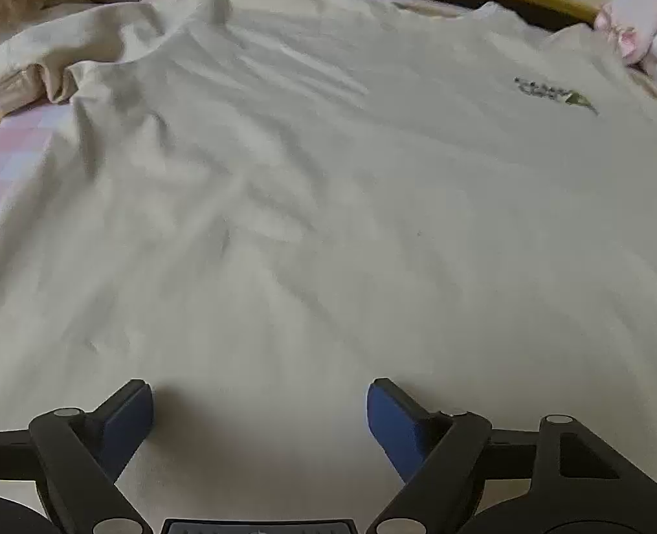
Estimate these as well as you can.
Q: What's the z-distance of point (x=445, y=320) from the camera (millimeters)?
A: 187
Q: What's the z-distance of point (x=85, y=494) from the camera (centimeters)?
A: 6.2
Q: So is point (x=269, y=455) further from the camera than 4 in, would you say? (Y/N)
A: Y
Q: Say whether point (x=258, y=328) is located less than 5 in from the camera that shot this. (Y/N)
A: N
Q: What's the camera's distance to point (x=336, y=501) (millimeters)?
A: 136
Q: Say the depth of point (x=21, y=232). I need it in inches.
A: 7.4
